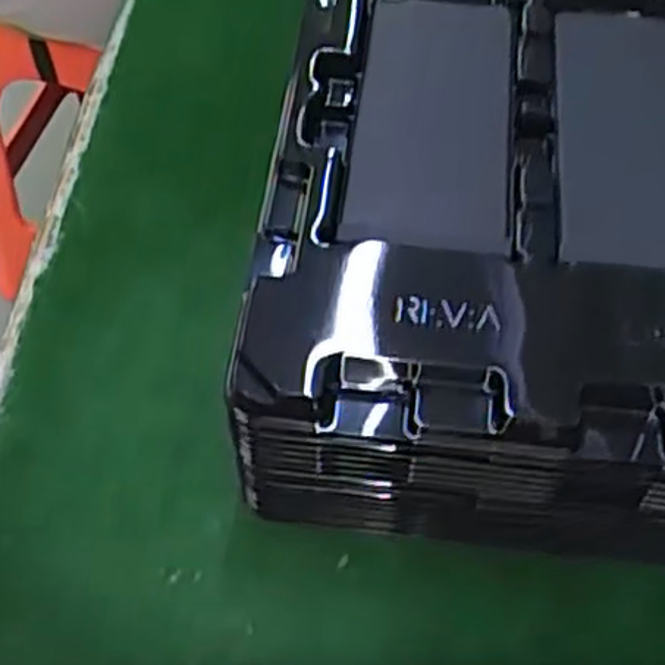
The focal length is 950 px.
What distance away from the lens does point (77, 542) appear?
0.29 metres

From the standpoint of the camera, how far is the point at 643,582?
28.2 cm

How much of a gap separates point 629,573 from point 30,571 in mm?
177

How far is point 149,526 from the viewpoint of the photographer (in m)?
0.29

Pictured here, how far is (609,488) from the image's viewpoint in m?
0.25

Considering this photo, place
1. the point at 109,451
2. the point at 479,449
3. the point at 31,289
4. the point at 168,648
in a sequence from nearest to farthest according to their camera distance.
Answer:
the point at 479,449
the point at 168,648
the point at 109,451
the point at 31,289

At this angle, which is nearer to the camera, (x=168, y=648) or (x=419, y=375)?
(x=419, y=375)

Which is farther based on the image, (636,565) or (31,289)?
(31,289)

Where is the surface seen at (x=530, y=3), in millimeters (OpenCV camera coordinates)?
(66, -109, 313)

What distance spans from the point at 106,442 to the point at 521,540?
13.3 centimetres

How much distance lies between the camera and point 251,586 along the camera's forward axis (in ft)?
0.93

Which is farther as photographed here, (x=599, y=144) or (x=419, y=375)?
(x=599, y=144)

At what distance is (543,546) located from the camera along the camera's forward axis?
0.916ft

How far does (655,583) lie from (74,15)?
664 mm

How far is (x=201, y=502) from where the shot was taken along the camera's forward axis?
0.30 metres

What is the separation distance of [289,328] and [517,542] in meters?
0.09

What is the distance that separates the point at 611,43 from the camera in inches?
12.33

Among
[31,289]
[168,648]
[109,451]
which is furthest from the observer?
[31,289]

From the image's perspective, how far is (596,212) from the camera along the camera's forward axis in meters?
0.27

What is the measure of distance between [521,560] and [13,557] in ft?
0.50

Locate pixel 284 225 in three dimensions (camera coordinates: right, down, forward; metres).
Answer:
(-0.014, -0.031, 0.275)

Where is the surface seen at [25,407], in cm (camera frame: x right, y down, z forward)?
(-10.0, 2.4, 31.1)

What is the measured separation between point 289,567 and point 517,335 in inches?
3.95
